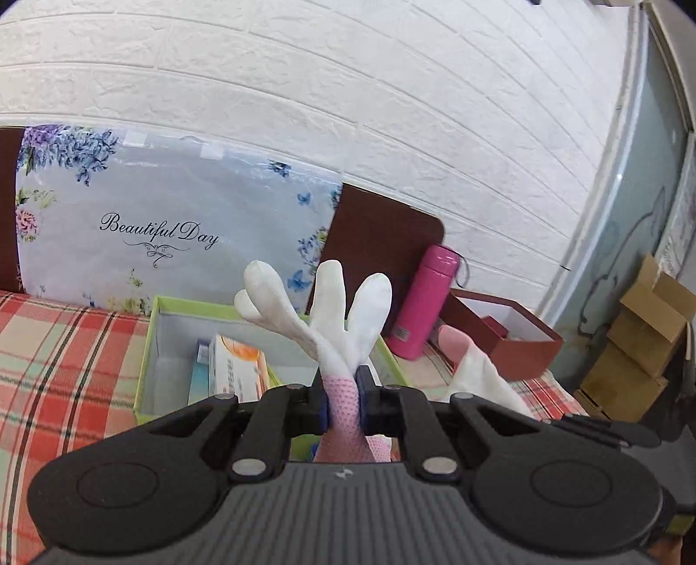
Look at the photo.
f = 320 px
The depth of point (416,195) is 51.3 cm.
Of the two, the floral bag near (152,231) and the green box near (145,365), the one nearest the camera is the green box.
Between point (287,102) and the white glove near (330,313), the nearer to the camera turns out to be the white glove near (330,313).
